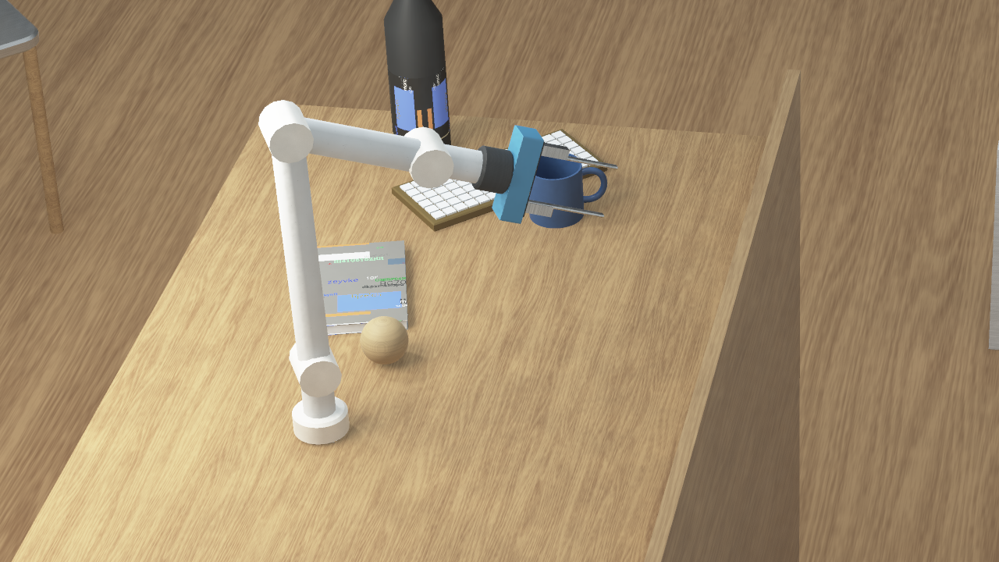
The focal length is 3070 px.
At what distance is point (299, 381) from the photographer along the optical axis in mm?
4033

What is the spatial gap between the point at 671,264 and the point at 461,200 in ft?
1.152

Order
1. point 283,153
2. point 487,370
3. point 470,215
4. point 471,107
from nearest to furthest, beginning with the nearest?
point 283,153 → point 487,370 → point 470,215 → point 471,107

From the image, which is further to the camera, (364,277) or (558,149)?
(364,277)

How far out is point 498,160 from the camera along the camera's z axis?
3.976 metres

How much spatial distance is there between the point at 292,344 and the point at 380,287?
16.5cm

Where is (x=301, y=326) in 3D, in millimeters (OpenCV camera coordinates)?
(-258, 60, 4003)

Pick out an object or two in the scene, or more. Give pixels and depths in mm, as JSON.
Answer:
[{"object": "mug", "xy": [563, 190], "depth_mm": 4480}]

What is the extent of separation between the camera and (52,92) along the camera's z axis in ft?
22.340

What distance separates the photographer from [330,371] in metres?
4.035

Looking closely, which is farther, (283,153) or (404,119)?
(404,119)

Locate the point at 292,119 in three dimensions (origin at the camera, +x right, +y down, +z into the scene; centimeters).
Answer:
(-25.9, -20.2, 383.3)

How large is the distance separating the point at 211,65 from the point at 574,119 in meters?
0.865

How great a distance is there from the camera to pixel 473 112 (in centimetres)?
663.8

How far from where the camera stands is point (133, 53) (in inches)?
273.29

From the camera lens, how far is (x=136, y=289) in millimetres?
6119

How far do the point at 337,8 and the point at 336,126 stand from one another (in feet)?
10.551

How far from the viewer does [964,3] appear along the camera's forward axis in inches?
273.13
